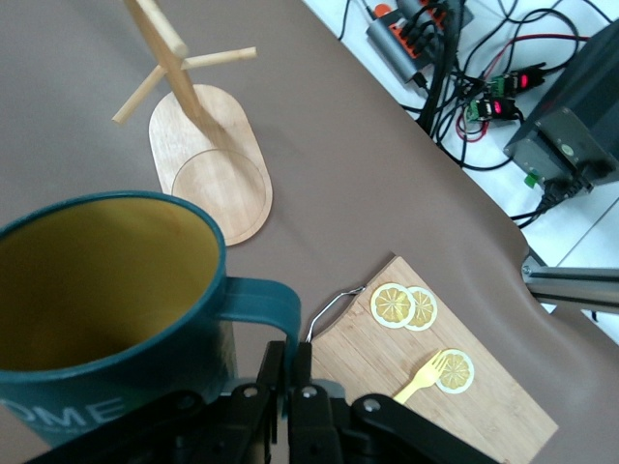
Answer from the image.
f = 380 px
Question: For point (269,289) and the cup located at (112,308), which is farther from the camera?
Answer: The cup located at (112,308).

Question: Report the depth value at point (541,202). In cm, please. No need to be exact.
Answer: Approximately 54 cm.

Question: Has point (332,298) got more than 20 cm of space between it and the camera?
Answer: Yes.

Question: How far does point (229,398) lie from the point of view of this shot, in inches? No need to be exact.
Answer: Approximately 5 in.

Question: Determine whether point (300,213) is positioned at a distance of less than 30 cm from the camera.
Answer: No.

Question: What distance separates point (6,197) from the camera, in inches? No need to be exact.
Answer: Approximately 18 in.

